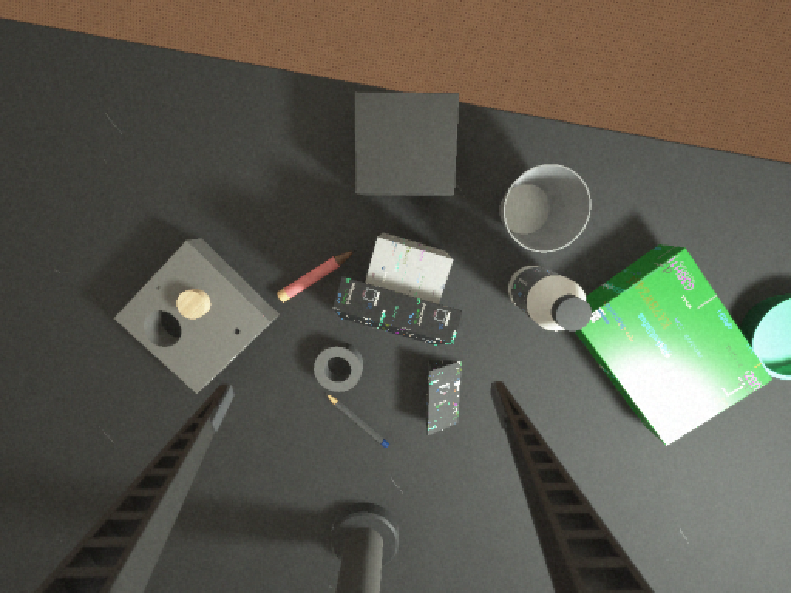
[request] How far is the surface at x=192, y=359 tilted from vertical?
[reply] approximately 90 deg
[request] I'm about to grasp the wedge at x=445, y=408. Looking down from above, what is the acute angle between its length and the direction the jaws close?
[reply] approximately 89 deg
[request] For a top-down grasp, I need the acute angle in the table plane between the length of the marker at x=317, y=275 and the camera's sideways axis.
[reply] approximately 32 deg
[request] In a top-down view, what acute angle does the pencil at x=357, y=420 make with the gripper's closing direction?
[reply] approximately 43 deg
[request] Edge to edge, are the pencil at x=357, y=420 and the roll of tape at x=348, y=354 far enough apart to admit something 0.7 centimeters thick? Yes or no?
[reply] yes
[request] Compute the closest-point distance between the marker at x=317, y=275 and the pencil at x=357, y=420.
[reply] approximately 12.4 centimeters
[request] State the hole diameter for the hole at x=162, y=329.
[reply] approximately 4.3 centimeters
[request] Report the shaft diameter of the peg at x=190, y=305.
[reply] approximately 3.1 centimeters
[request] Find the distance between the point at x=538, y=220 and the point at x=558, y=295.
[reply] approximately 12.1 centimeters
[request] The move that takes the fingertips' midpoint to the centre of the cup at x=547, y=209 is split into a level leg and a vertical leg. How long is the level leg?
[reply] approximately 16.3 centimeters
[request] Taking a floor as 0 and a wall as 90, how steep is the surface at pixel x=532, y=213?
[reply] approximately 0 deg
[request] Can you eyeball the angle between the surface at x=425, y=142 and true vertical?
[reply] approximately 90 deg
